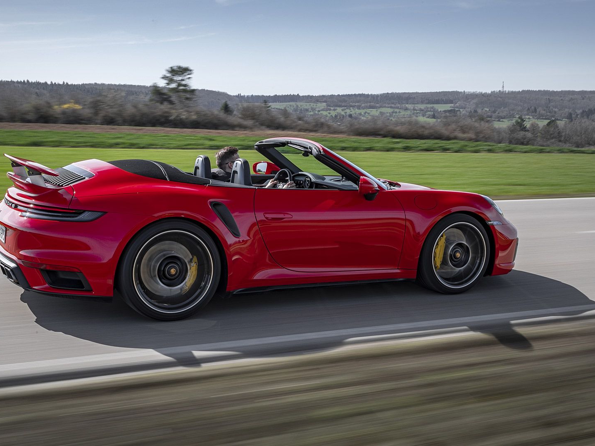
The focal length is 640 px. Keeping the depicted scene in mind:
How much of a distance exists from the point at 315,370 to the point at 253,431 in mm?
794

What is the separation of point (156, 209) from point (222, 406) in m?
1.56

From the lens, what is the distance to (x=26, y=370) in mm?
3454

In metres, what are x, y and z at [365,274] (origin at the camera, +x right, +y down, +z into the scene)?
(0.51, 0.39, 4.91)

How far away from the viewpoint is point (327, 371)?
11.8 ft

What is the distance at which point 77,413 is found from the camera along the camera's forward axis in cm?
295

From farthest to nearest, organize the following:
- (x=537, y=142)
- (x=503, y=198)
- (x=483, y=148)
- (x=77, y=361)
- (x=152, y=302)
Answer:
(x=537, y=142), (x=483, y=148), (x=503, y=198), (x=152, y=302), (x=77, y=361)

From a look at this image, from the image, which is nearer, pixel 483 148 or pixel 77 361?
pixel 77 361

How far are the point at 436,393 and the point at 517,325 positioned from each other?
4.82 feet

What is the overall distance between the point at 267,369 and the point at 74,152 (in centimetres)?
1737

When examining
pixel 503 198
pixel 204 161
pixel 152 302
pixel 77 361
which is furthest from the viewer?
pixel 503 198

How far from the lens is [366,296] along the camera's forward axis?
5.15 metres

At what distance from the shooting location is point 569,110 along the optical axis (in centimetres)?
5817

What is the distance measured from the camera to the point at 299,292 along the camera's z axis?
17.1 ft

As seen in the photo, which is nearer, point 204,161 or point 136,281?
point 136,281

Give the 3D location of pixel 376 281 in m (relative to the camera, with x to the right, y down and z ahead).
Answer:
(0.61, 0.45, 4.98)

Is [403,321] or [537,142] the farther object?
[537,142]

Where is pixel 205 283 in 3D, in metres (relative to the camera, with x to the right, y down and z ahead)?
(-0.64, 0.42, 4.41)

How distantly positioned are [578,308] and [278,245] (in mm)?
2387

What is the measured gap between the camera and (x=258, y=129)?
111 feet

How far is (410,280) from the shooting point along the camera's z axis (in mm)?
5242

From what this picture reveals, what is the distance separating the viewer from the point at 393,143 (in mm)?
27913

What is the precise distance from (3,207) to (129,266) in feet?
3.60
